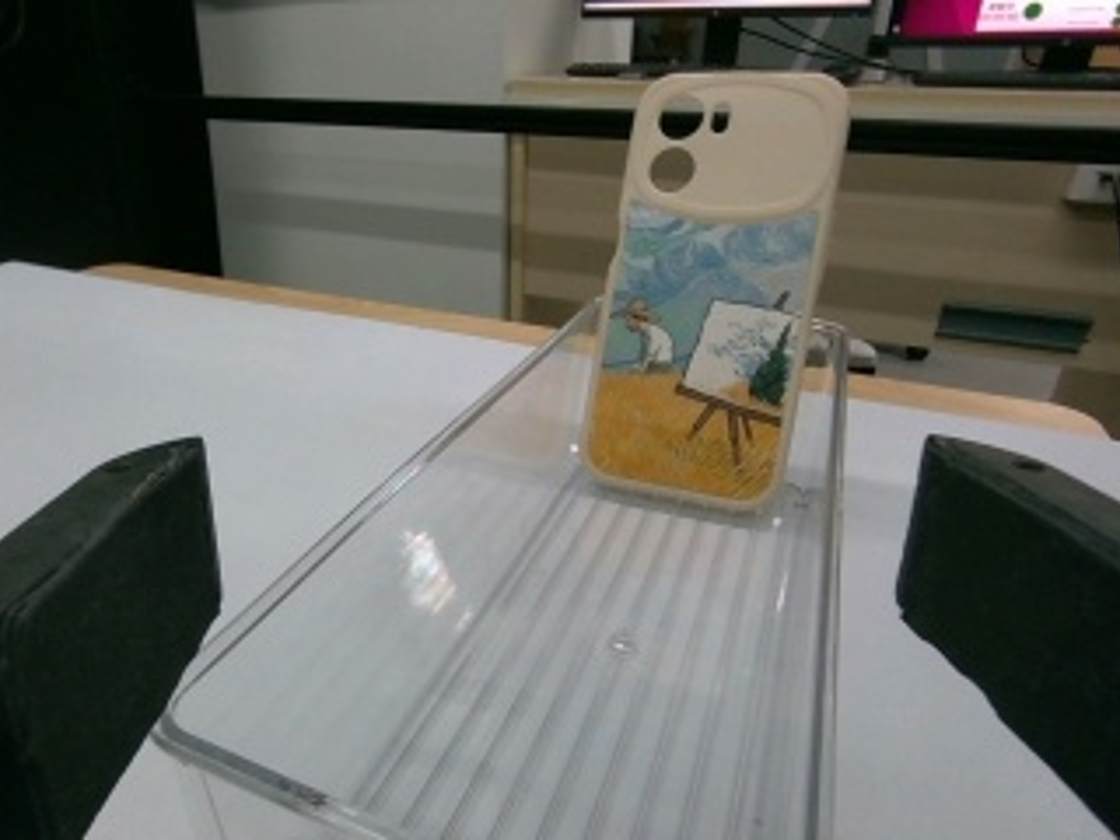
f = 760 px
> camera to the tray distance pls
about 22.3 cm
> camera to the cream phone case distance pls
about 29.2 cm
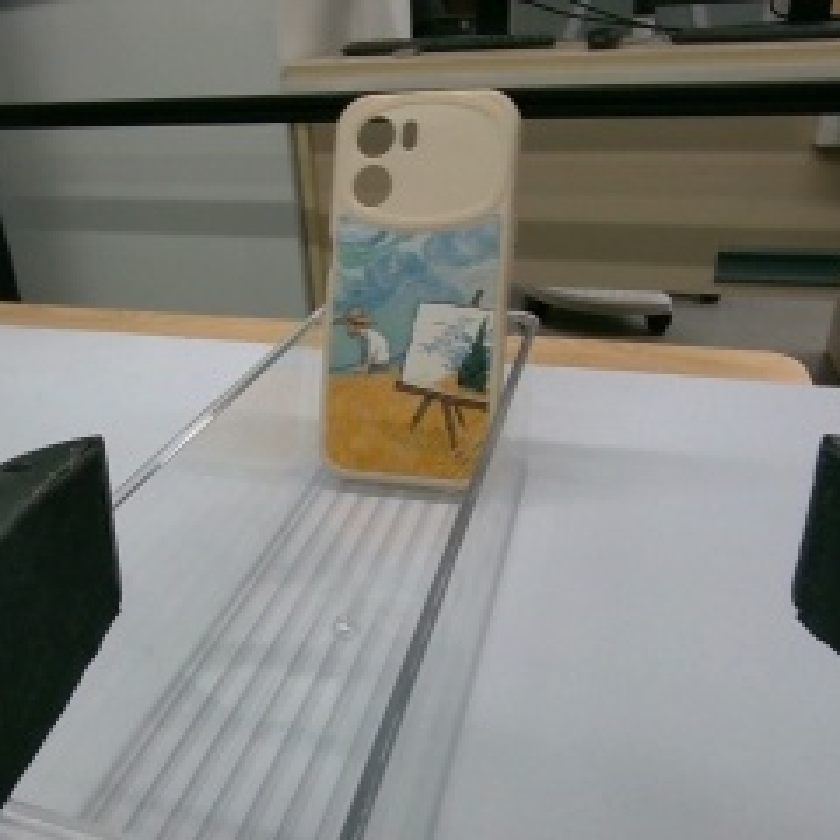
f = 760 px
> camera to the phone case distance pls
about 32.2 cm
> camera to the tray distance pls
about 22.7 cm
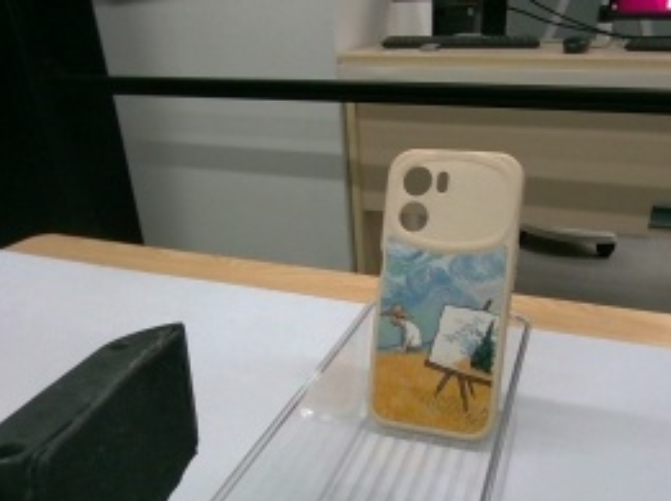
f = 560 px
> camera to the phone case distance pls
about 32.6 cm
